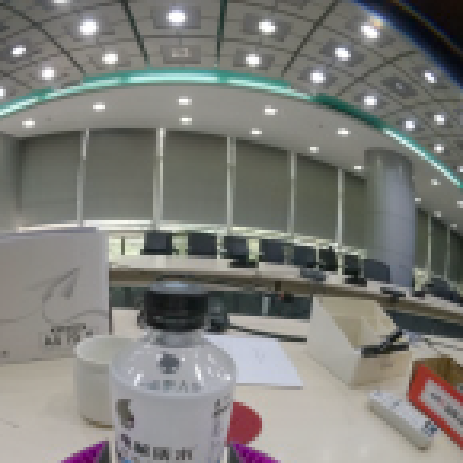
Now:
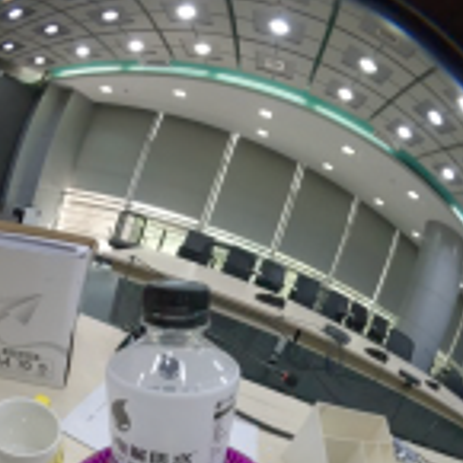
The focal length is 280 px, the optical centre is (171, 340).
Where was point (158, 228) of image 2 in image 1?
[115, 238]
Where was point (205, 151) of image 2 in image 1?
[138, 154]
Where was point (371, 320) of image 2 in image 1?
[343, 261]
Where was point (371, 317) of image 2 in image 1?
[342, 258]
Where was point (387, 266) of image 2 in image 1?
[341, 206]
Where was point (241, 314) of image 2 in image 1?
[220, 284]
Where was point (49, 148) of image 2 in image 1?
out of view
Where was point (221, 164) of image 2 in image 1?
[156, 161]
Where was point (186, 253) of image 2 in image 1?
[149, 251]
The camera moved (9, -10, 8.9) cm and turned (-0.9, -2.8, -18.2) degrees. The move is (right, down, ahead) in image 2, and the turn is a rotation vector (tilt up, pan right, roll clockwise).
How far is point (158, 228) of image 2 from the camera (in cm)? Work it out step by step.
In image 1: (115, 238)
Lens distortion: too large to triangulate
Depth by eye: about 464.9 cm
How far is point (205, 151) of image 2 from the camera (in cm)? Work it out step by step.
In image 1: (138, 154)
Lens distortion: too large to triangulate
Depth by eye: about 407.4 cm
